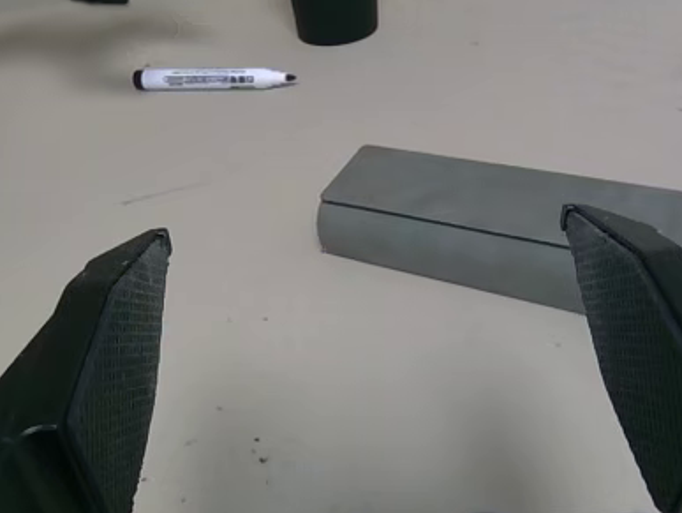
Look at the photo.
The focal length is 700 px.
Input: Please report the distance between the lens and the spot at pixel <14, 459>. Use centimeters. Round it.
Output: 8 cm
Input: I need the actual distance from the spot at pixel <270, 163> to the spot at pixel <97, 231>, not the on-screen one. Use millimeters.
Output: 97 mm
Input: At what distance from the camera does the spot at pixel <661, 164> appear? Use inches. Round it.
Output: 13 in
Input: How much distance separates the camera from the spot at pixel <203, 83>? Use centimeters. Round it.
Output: 45 cm
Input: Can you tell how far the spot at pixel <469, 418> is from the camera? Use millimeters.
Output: 232 mm
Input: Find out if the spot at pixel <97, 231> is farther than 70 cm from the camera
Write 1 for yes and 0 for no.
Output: 0
